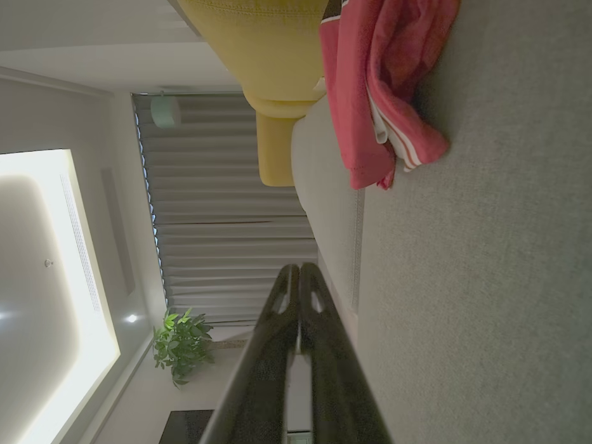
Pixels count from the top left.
Query: closer one? the surface at (67, 76) / the surface at (365, 11)
Result: the surface at (365, 11)
Query: Which is the far one, the surface at (234, 122) or the surface at (54, 309)?
Result: the surface at (234, 122)
Query: Find the distance between the surface at (179, 311) and the camera.
Result: 13.9 feet
Query: I want to know how far the surface at (205, 201) is from the camera.
Result: 12.8 feet
Query: The surface at (516, 52) is less than 0.4 feet from camera, true?
Result: no
